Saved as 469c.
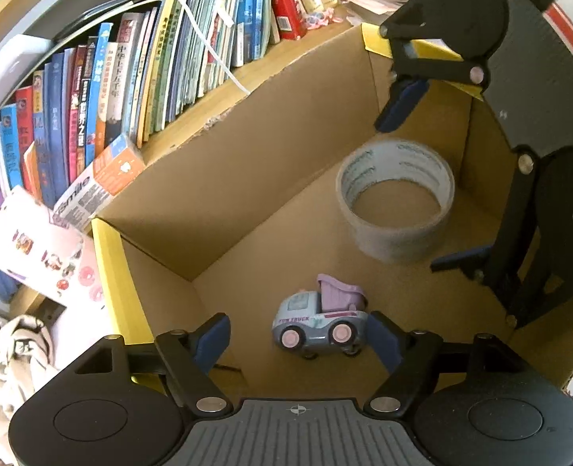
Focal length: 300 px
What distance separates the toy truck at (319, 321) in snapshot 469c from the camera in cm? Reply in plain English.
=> The toy truck at (319, 321) in snapshot 469c sits about 16.7 cm away.
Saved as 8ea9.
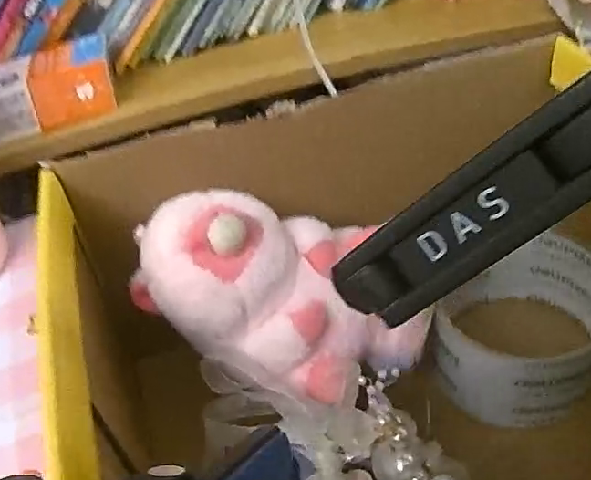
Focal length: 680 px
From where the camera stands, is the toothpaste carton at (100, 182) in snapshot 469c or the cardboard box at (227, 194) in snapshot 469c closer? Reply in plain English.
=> I'd say the cardboard box.
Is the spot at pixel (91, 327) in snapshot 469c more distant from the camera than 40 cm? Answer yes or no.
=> no
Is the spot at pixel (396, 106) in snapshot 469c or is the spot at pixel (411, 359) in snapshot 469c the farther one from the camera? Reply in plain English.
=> It would be the spot at pixel (396, 106) in snapshot 469c.
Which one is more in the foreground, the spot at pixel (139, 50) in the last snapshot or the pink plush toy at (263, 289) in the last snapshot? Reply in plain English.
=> The pink plush toy at (263, 289) in the last snapshot sits closer.
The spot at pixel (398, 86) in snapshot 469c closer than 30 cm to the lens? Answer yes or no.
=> yes
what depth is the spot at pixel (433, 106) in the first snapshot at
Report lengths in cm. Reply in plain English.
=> That's 17.7 cm.
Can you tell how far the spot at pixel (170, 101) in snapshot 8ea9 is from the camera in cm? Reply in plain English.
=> It's about 46.4 cm away.
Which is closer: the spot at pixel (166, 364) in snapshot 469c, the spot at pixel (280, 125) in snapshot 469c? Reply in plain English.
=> The spot at pixel (166, 364) in snapshot 469c is in front.
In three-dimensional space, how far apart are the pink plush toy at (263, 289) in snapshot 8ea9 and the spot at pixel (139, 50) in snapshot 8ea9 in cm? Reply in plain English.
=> Best guess: 32.7 cm.
